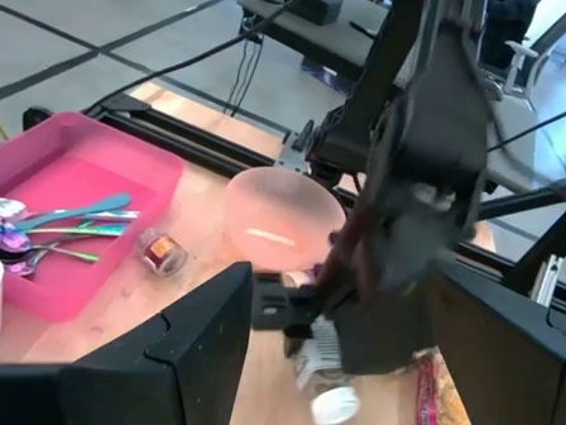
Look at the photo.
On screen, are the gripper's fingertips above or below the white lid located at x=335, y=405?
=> above
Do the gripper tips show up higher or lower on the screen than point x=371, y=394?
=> higher
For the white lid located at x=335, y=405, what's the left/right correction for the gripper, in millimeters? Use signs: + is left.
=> -25
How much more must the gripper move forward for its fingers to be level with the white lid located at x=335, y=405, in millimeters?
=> 200
